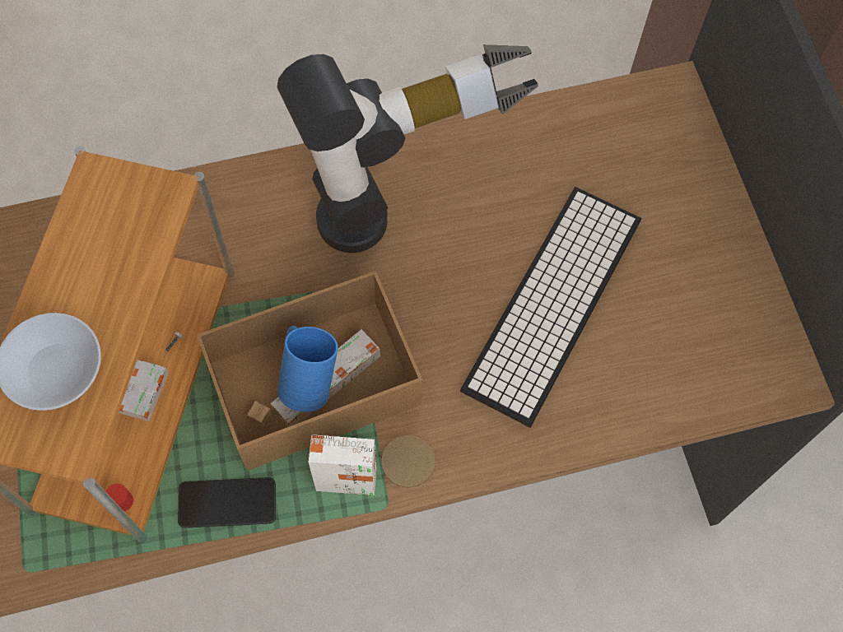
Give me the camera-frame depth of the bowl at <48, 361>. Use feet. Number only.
5.1
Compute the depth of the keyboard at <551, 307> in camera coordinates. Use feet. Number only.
6.4
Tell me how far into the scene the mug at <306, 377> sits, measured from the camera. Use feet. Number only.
5.8
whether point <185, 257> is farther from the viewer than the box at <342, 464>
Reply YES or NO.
YES
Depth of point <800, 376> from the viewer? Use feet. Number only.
6.3
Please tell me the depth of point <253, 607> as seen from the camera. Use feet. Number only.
8.6
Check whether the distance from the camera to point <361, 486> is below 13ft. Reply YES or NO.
YES
